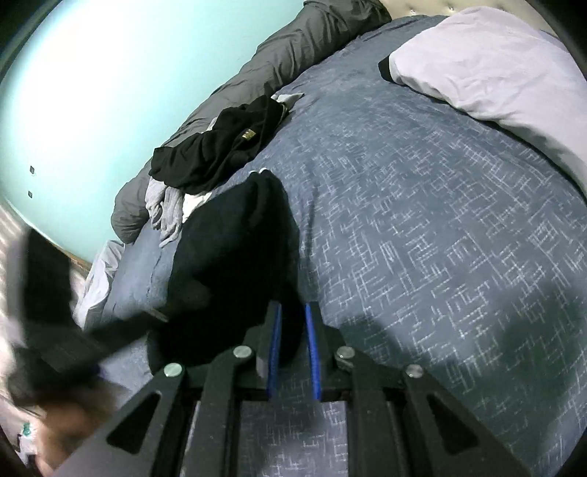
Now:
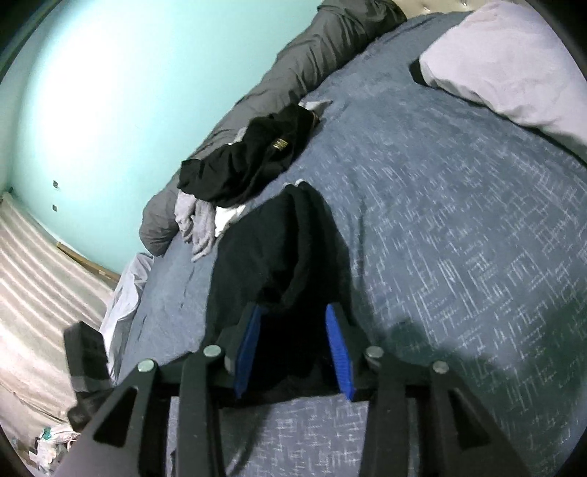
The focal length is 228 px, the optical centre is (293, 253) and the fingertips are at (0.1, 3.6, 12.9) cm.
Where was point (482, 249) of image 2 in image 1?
[424, 232]
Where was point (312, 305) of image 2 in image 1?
[263, 287]
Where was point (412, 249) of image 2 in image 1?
[356, 232]
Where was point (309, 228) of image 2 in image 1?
[267, 214]
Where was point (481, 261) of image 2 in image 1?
[422, 243]
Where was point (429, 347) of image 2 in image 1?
[365, 322]
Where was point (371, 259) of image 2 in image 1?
[318, 241]
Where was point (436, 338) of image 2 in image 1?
[373, 314]
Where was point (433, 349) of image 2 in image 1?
[369, 324]
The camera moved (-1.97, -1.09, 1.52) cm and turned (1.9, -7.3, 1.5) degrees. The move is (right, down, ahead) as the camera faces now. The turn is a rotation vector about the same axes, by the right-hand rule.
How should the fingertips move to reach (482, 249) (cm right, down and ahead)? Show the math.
In image 1: (424, 232)
Lens distortion: too large to triangulate
Depth by eye: about 11.7 cm
Right of the camera: about 13.2 cm
Down from the camera: about -0.2 cm
Offset = (right, down, depth) - fingertips = (13.2, -0.2, 11.7) - (0.1, 3.6, 12.9) = (13.1, -3.8, -1.2) cm
Between the fingers? no
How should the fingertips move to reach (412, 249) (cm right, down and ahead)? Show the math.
In image 1: (356, 232)
Lens distortion: too large to triangulate
Depth by eye: about 17.1 cm
Right of the camera: about 9.9 cm
Down from the camera: about -0.3 cm
Offset = (right, down, depth) - fingertips = (9.9, -0.3, 17.1) - (0.1, 3.6, 12.9) = (9.8, -3.9, 4.2) cm
Between the fingers? no
